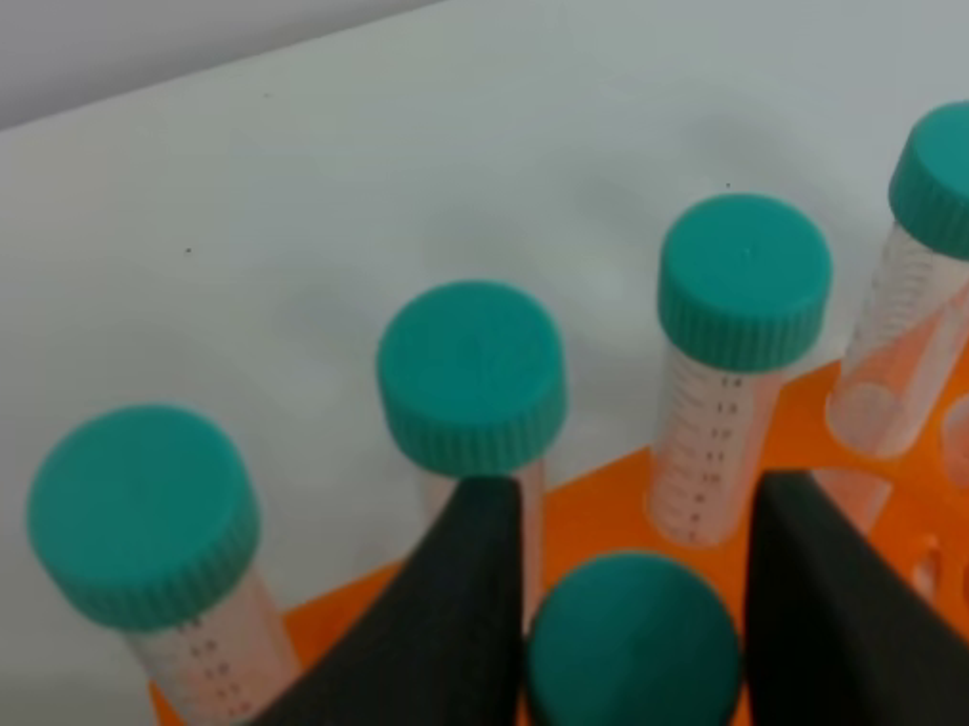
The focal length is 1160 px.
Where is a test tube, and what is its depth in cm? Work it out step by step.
Location: (635, 642)
Edges: (532, 639), (736, 639)
Size in the image = 736 - 532 = 204 px
Actual size ≈ 1.8 cm
Distance from the camera = focal length * actual size / size in the image = 1160 * 1.8 / 204 = 10.2 cm
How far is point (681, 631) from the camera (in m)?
0.102
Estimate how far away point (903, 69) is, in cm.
36.5
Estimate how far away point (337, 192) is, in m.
0.318
